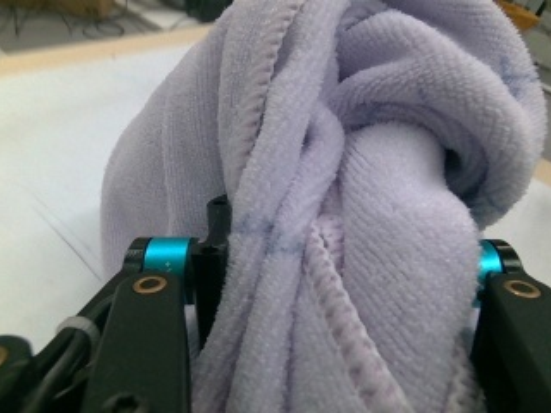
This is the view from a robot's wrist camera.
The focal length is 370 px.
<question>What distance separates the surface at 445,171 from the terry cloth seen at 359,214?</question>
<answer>2.7 cm</answer>
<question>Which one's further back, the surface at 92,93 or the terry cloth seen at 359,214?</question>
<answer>the surface at 92,93</answer>
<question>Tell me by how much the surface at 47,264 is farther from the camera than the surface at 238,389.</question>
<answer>10.0 cm</answer>
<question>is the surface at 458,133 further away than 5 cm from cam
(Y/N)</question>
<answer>Y</answer>
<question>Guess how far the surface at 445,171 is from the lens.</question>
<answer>8.4 cm</answer>
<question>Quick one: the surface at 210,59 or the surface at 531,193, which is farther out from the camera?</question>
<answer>the surface at 531,193</answer>
